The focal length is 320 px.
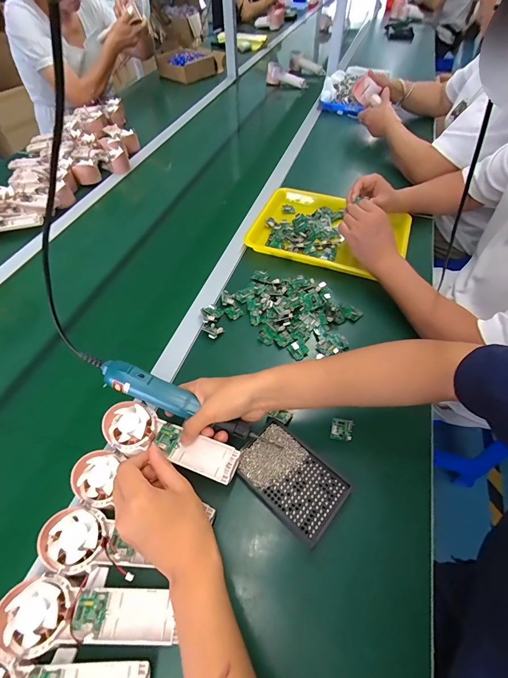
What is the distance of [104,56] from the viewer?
1.064m

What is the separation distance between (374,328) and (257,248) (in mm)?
296

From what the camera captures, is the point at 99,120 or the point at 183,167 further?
the point at 183,167

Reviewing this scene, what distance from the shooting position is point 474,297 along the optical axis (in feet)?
2.231

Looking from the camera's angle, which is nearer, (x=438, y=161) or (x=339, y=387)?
(x=339, y=387)

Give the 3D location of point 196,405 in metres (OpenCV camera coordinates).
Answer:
(-0.073, 0.086, 0.406)

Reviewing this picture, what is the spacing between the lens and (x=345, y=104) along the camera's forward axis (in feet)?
3.622

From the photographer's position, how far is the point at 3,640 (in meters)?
0.296

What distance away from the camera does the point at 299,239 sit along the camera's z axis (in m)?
0.698

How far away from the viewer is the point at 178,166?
4.663 feet

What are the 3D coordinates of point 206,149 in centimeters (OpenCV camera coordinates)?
(-21.5, -85.8, 143.6)

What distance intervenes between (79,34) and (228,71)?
548mm

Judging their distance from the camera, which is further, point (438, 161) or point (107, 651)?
point (438, 161)

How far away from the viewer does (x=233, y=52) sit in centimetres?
124.3

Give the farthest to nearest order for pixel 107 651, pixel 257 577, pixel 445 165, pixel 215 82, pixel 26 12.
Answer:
pixel 215 82 > pixel 26 12 > pixel 445 165 > pixel 257 577 > pixel 107 651

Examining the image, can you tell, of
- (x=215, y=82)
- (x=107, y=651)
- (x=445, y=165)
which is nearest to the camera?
(x=107, y=651)

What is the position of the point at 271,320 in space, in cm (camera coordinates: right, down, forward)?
(3.1, -3.3, 57.3)

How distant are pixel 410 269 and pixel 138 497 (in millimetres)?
537

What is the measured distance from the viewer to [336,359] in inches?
15.13

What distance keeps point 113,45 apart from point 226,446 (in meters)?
1.363

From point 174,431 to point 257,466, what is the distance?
0.118m

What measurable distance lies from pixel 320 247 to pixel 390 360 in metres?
0.395

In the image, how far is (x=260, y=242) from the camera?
696 millimetres
